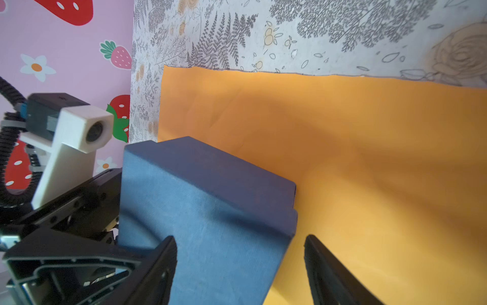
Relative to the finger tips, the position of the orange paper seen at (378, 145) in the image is higher.
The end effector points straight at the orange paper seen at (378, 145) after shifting 9.7 cm to the right and 3.6 cm up.
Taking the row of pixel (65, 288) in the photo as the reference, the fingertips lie above it.
